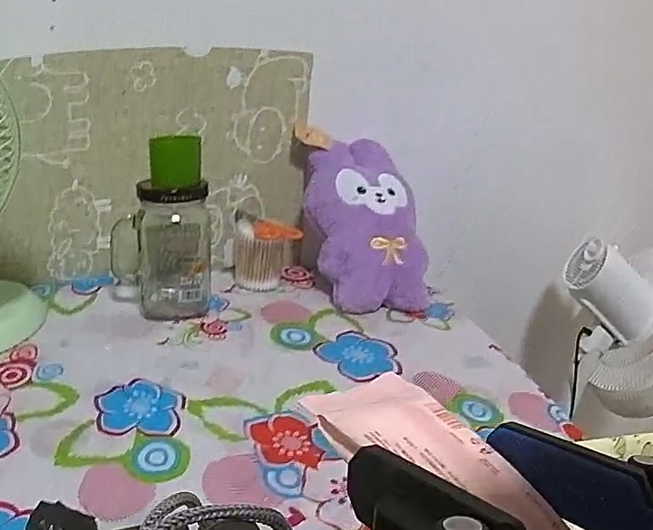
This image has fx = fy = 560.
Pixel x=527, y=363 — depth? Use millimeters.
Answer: 985 mm.
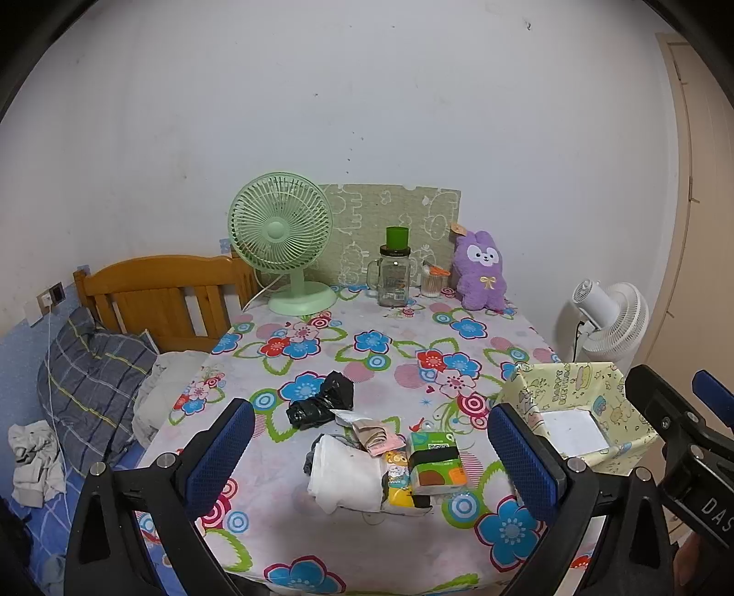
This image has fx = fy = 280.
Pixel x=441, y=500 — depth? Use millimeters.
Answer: 262 mm.
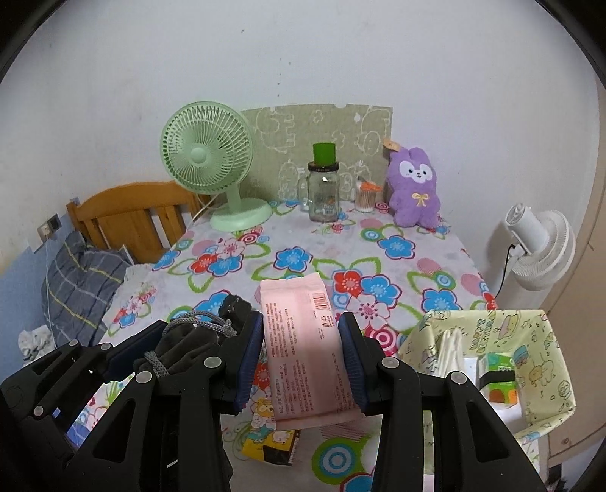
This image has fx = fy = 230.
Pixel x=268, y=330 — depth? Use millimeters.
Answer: 112 mm.
